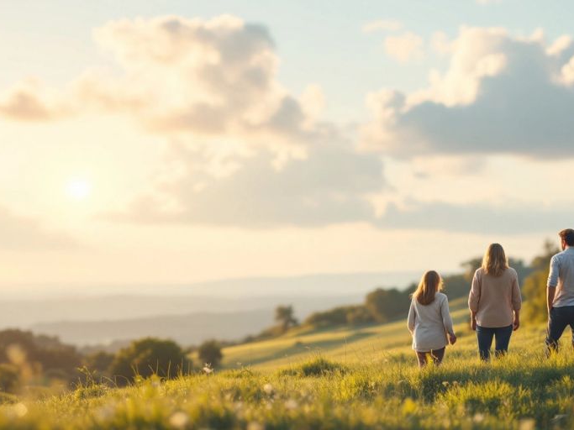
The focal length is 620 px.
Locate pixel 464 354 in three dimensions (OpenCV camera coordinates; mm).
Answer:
(4436, 3499, 15223)

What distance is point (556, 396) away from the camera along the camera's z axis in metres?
7.14

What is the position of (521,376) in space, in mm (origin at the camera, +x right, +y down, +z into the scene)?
(3089, 2131, 7987)

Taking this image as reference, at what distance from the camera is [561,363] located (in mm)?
8339

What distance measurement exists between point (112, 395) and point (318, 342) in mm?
60624

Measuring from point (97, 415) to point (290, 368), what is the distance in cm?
802

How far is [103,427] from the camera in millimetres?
4964

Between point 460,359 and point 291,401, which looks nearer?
point 291,401

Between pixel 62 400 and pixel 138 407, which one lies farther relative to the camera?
pixel 62 400

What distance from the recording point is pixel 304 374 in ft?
39.8

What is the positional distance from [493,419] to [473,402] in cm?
157

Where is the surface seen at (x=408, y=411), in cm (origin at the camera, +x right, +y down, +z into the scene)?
(118, 191, 594)

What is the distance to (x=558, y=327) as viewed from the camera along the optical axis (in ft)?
35.1

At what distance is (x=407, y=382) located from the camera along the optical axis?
8.38 meters

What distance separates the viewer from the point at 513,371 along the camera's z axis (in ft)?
27.1

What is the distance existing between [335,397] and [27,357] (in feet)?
208

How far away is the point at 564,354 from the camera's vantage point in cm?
903

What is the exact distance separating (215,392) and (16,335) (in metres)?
72.0

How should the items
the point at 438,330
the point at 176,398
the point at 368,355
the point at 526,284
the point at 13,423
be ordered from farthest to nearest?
the point at 526,284
the point at 368,355
the point at 438,330
the point at 176,398
the point at 13,423

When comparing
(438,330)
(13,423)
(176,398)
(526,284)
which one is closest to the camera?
(13,423)

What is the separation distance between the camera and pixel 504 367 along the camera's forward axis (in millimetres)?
8636

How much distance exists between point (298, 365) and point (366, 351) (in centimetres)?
1178

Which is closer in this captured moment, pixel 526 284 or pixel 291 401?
pixel 291 401
